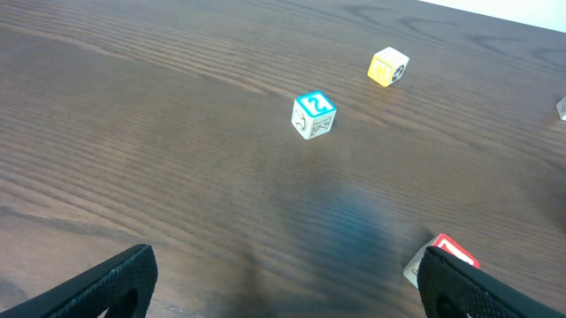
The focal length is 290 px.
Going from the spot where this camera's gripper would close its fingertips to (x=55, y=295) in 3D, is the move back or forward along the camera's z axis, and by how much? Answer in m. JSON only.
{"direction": "back", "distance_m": 0.034}

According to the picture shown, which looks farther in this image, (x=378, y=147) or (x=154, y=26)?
(x=154, y=26)

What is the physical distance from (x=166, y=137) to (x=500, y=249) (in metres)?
0.299

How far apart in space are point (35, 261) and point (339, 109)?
0.928ft

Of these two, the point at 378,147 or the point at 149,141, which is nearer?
the point at 149,141

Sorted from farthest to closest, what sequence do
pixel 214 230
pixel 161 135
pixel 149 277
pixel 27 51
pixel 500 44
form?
pixel 500 44, pixel 27 51, pixel 161 135, pixel 214 230, pixel 149 277

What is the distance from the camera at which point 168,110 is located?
0.283 m

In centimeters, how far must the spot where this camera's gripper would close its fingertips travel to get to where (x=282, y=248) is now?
12.1

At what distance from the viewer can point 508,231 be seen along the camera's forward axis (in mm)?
240

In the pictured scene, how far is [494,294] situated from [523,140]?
13.02 inches

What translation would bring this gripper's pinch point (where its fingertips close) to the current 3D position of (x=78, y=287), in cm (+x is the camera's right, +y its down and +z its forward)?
(-4.6, -0.5, -3.1)

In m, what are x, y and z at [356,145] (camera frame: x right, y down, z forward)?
(0.070, -0.014, 0.281)

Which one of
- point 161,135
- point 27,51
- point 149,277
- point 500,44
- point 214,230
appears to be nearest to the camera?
point 149,277

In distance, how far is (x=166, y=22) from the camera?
14.91 inches

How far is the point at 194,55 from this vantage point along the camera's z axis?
1.122ft

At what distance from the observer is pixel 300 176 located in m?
0.252

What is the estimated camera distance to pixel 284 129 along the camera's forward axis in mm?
284

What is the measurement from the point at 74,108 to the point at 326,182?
249 mm

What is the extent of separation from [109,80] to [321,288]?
0.291m

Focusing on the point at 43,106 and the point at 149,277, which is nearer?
the point at 149,277

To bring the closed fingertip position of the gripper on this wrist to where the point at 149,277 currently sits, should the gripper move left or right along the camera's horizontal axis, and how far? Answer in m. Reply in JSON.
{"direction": "left", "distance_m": 0.043}

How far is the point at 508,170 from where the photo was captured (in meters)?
0.281

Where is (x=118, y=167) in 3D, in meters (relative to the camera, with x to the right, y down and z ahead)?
(-0.139, 0.007, 0.239)

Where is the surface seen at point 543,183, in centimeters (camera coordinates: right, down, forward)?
(25.1, 2.3, 27.6)

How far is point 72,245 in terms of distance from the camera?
0.649ft

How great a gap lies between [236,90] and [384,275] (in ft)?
0.745

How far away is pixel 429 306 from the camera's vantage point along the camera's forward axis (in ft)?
0.292
